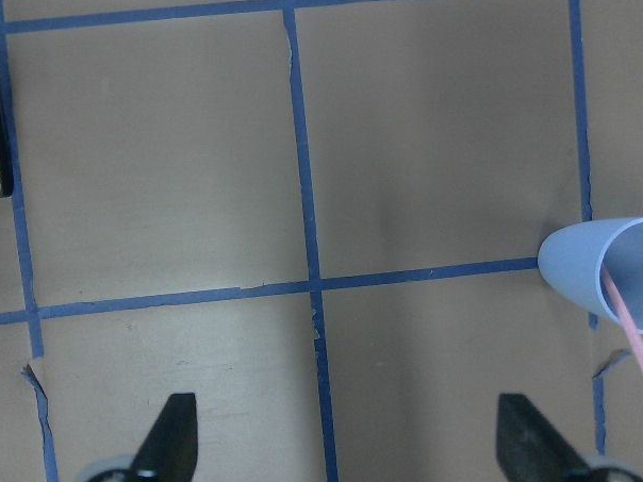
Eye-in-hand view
To line up with the pink chopstick at (615, 295), the gripper must shift right.
In the gripper's forward direction, the gap from the tips to the pink chopstick at (615, 295) measures 8.0 inches.
